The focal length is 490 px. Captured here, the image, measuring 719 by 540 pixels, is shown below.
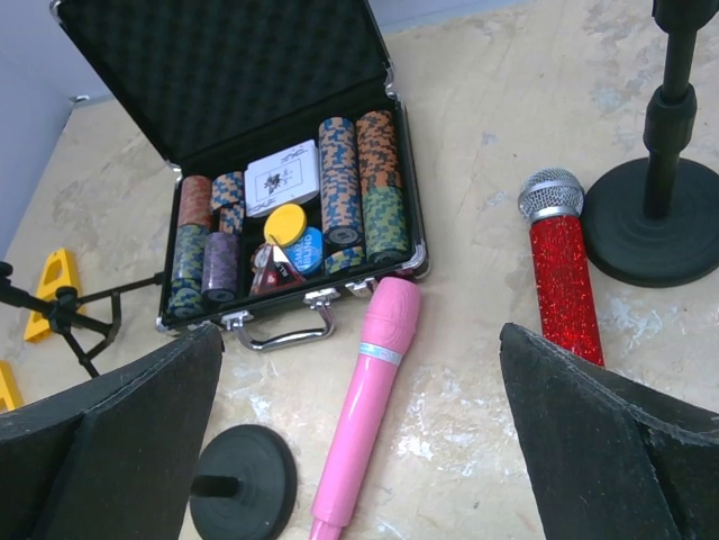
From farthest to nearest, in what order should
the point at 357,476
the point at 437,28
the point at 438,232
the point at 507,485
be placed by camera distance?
the point at 437,28 → the point at 438,232 → the point at 357,476 → the point at 507,485

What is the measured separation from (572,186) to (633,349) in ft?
0.43

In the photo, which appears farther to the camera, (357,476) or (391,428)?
(391,428)

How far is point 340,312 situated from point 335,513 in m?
0.18

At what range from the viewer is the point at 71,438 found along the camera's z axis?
75 millimetres

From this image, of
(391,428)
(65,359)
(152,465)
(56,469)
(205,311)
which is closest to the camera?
(56,469)

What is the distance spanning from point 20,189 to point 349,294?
2.408 ft

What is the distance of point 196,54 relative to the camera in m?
0.52

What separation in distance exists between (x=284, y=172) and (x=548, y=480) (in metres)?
0.47

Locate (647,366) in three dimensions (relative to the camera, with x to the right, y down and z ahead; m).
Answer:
(0.206, 0.069, 0.344)

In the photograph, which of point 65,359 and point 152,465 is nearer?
point 152,465

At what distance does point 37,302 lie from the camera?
0.49 metres

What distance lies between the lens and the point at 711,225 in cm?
34.8

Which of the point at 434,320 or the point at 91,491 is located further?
the point at 434,320

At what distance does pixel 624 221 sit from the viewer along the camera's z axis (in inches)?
14.74

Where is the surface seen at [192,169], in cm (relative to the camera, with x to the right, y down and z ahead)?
(-20.5, -12.3, 60.0)

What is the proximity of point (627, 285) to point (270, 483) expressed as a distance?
33.3 cm

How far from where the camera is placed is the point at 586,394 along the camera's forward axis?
0.10 meters

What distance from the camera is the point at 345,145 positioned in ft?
1.64

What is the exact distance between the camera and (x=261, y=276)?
505 millimetres

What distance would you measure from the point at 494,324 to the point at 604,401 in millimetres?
322

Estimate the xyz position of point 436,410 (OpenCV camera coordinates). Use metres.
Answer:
(0.063, 0.114, 0.395)

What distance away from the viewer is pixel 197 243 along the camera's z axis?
0.54 m
